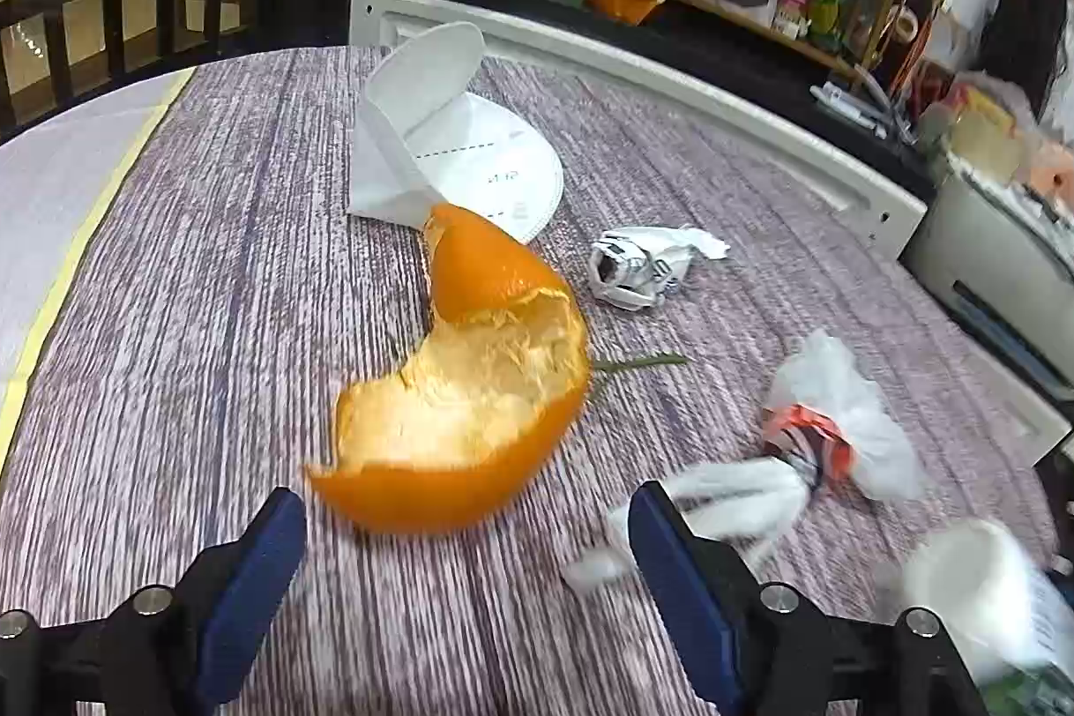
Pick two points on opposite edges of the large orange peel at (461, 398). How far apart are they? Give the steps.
Physical size ~ 8.7 cm
Edges: (394, 532), (534, 255)
Size in pixels = sqrt((534 - 394)**2 + (532 - 255)**2) = 310 px
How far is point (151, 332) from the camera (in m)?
0.184
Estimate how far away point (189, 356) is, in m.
0.180
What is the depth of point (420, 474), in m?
0.124
